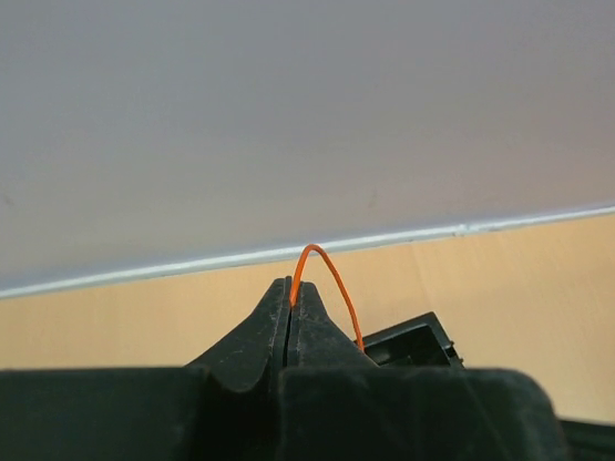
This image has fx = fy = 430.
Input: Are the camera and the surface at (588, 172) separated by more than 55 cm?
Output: no
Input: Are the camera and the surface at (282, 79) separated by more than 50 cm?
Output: no
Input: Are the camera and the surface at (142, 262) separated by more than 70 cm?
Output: no
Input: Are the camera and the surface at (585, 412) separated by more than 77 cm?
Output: no
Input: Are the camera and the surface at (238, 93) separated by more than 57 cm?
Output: no
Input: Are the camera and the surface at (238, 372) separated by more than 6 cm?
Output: yes
